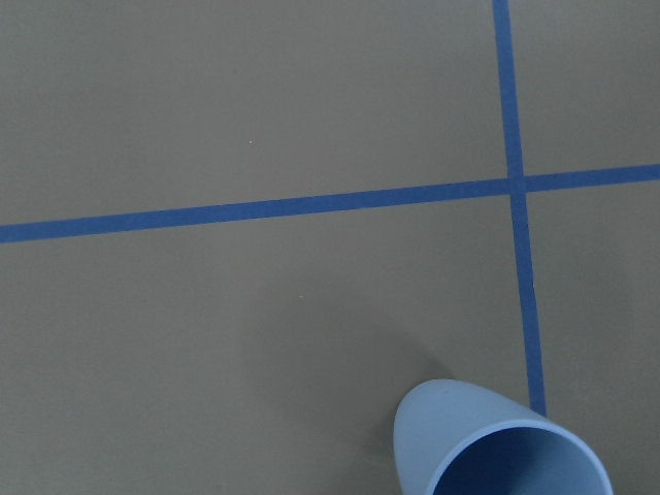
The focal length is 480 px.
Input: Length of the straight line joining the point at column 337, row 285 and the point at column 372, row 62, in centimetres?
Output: About 13.3 centimetres.
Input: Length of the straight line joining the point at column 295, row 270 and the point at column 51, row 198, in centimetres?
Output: About 14.3 centimetres.
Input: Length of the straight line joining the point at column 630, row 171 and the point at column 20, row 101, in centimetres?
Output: About 36.2 centimetres.
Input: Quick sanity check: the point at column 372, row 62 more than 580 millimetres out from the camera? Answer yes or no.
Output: No.
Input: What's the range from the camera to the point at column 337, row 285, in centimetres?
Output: About 28.3 centimetres.
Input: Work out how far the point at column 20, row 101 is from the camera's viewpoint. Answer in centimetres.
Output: About 26.7 centimetres.
